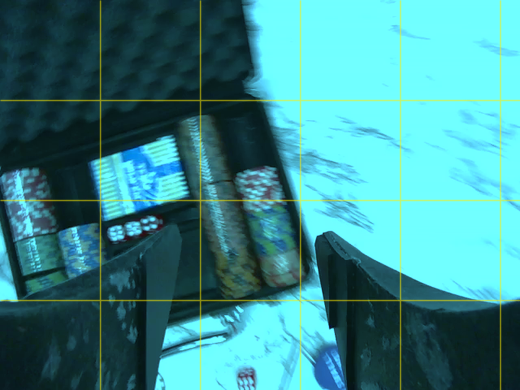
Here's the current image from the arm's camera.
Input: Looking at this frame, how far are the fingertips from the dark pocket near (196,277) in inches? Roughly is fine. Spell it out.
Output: Eight inches
